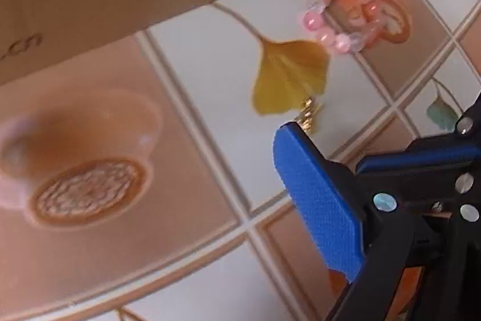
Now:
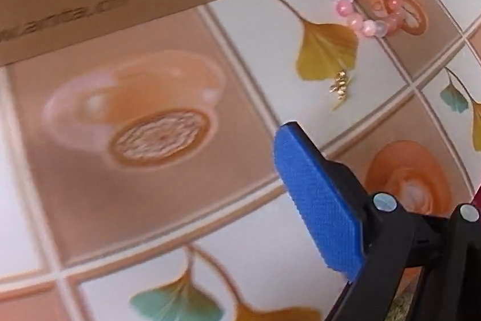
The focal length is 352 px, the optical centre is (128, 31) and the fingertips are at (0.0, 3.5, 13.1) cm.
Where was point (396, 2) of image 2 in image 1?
[375, 7]
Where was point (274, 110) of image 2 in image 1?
[222, 154]
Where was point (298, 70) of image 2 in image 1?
[255, 101]
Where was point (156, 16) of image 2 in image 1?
[85, 49]
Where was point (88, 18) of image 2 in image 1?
[3, 61]
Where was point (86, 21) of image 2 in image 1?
[1, 64]
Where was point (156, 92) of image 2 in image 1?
[83, 140]
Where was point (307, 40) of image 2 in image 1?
[267, 64]
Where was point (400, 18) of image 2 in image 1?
[379, 25]
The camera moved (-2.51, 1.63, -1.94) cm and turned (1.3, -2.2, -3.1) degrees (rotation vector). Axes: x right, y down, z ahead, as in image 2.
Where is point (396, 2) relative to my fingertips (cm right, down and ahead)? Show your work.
Same point in image 1: (375, 7)
Lens distortion: too large to triangulate
Estimated depth ≈ 17.5 cm
Right of the camera ≈ 16.9 cm
Down from the camera ≈ -1.8 cm
From the fingertips = (right, down, depth) - fingertips = (16.9, -1.8, 17.5) - (0.0, 3.5, 13.1) = (16.9, -5.3, 4.4) cm
Between the fingers? no
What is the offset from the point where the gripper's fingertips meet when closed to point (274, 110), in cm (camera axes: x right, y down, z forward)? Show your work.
Same point in image 1: (222, 154)
Lens distortion: large, but it has little effect on this depth
Without the rotation = (222, 154) rotated by (-1.3, 2.2, 3.1) degrees = (230, 170)
Parallax in y = 170 - 110 = 60 px
Pixels from centre = 170 - 31 = 139 px
Depth = (focal length * move down - pixels from centre * move ahead) / parallax = (352 * 1.63 - 139 * (-1.94)) / 60 = (573.76 - (-269.66)) / 60 = 843.42 / 60 = 14.1 cm
Right of the camera ≈ 6.3 cm
Down from the camera ≈ 3.4 cm
From the fingertips = (right, down, depth) - fingertips = (6.3, 3.4, 14.1) - (0.0, 3.5, 13.1) = (6.3, -0.1, 1.0) cm
Between the fingers? no
